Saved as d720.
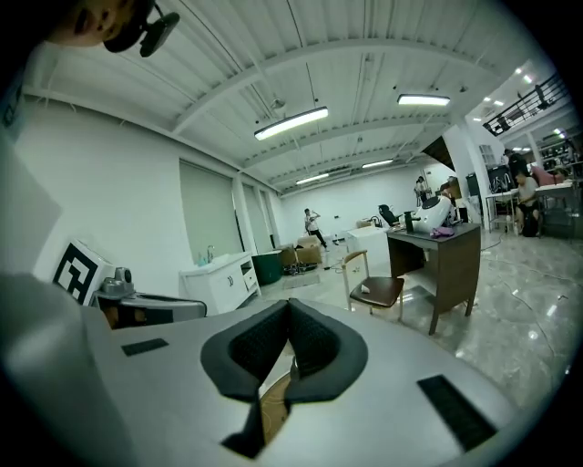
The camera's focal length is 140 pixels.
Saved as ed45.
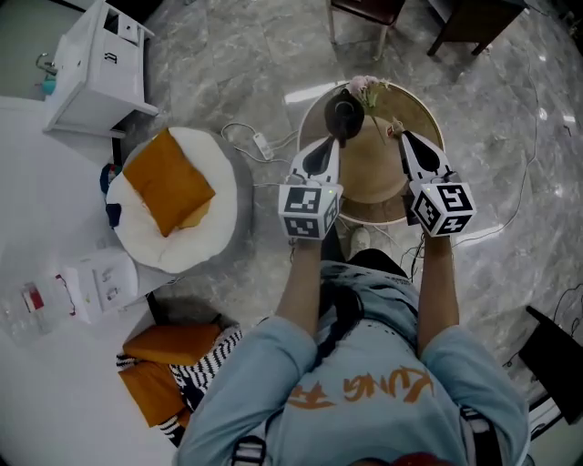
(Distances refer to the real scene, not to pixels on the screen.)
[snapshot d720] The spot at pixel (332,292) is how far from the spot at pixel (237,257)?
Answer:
1.49 m
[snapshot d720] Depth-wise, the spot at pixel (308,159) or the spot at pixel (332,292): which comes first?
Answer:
the spot at pixel (332,292)
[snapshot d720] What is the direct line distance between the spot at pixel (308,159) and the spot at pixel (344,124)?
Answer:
1.55 m
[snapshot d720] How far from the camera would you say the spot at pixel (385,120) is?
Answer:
2.15 m
